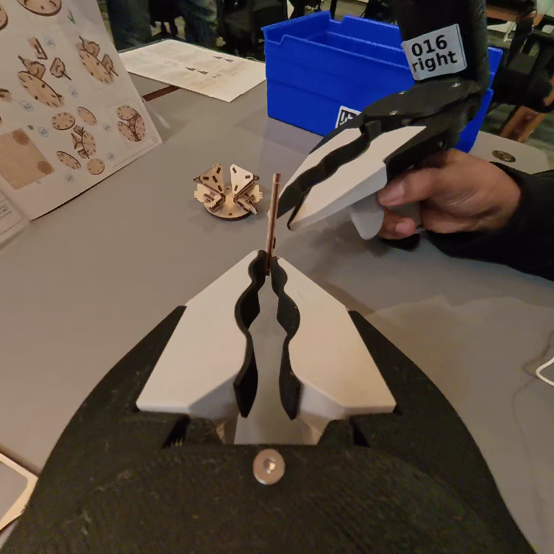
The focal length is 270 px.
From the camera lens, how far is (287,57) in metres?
0.35

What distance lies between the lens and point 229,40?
6.103 feet

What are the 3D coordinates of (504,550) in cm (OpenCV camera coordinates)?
(3.7, 4.4, 4.2)

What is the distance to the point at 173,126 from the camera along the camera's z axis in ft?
1.26

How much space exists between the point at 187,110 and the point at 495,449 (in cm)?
52.0

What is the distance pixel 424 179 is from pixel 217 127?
1.052ft

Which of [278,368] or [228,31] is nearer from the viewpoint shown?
[278,368]

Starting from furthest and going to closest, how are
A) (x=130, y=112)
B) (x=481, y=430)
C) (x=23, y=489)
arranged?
(x=130, y=112), (x=481, y=430), (x=23, y=489)

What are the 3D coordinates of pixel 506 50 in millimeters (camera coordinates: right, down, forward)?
(940, -930, 1146)

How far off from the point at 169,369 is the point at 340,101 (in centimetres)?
40.1

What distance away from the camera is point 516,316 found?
236mm

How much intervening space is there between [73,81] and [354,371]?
14.06 inches

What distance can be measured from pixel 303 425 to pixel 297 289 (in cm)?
10.6

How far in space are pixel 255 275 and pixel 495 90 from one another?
6.492 ft

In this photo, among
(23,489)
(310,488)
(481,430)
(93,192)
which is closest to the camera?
(310,488)

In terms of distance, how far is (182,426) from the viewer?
0.196ft

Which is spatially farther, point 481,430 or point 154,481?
point 481,430

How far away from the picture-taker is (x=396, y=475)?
4.8 centimetres

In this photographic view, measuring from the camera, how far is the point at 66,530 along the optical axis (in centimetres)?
4.1

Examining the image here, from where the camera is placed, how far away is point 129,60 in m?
0.52

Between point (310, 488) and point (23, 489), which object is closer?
point (310, 488)

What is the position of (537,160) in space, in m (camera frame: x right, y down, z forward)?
(0.404, -0.180, 0.428)

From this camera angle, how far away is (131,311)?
20.1cm
